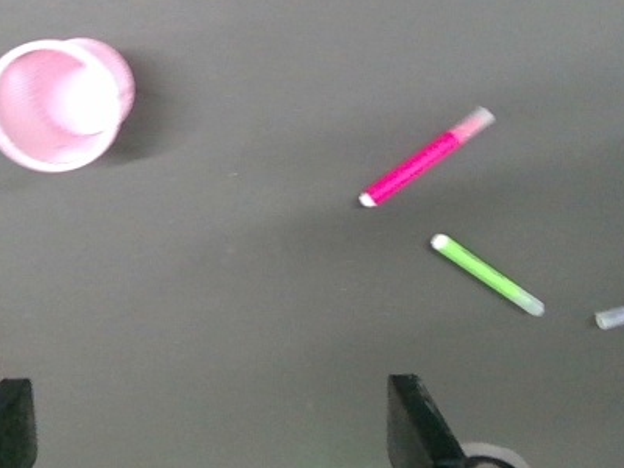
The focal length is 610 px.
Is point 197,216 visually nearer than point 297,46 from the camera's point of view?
No

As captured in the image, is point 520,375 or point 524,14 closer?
point 524,14

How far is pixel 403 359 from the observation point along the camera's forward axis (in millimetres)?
621

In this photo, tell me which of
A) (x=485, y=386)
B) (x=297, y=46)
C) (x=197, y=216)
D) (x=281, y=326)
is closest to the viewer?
(x=297, y=46)

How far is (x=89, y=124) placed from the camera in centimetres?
48.6

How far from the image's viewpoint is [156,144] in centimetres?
50.8

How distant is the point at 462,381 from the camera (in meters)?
0.640

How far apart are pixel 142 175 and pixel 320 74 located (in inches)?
6.97

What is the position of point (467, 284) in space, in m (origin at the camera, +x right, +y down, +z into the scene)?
(0.147, 0.047, 0.602)

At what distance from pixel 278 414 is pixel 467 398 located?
0.194 metres

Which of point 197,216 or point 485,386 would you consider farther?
point 485,386

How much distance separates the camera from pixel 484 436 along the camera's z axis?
668 mm

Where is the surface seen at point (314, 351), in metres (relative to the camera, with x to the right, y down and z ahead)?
(0.001, 0.114, 0.603)

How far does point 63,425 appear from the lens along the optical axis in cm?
59.1

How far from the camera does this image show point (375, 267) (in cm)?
58.1

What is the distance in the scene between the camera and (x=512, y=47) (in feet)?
1.731

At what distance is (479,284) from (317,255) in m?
0.162

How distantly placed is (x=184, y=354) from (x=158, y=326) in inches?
1.55

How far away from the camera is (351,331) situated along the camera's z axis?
601 millimetres

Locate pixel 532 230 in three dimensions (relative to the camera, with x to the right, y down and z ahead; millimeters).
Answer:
(206, -5, 592)

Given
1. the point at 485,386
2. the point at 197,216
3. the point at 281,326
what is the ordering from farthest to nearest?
the point at 485,386 > the point at 281,326 > the point at 197,216

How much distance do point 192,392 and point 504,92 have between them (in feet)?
1.329

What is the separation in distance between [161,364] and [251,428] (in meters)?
0.117
